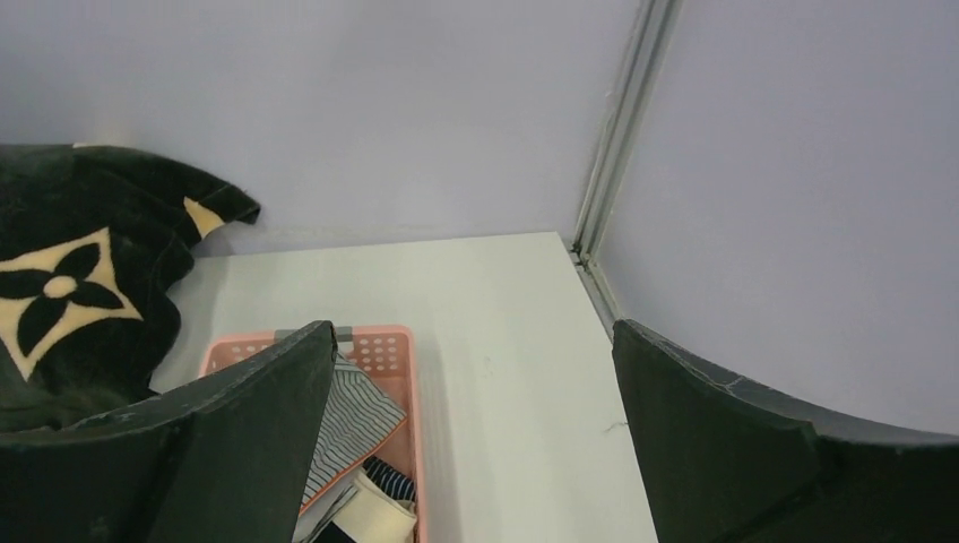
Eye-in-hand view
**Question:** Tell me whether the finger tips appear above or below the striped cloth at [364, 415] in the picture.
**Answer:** Above.

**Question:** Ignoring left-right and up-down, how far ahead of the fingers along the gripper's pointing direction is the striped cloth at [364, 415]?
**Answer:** 105 millimetres.

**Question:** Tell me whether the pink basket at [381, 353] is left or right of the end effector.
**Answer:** Left.

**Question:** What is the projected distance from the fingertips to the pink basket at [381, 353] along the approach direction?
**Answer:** 195 millimetres.

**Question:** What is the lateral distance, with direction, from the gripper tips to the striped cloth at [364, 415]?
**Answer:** 104 millimetres to the left.

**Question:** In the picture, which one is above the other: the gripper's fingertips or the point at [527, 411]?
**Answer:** The gripper's fingertips.

